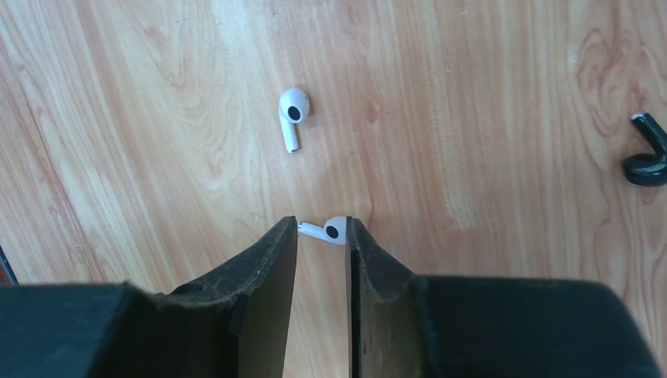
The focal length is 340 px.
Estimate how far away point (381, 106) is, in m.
0.163
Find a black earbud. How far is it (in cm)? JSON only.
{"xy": [645, 165], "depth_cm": 14.3}
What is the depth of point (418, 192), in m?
0.171
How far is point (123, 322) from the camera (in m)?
0.034
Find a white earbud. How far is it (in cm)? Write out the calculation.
Position in the image: (295, 104)
Endpoints: (294, 87), (294, 151)
Size in pixels = 151 − 87 = 64 px
True size ≈ 3.1 cm
Depth = focal length × true size ÷ size in pixels = 340 × 3.1 ÷ 64 = 16.5 cm
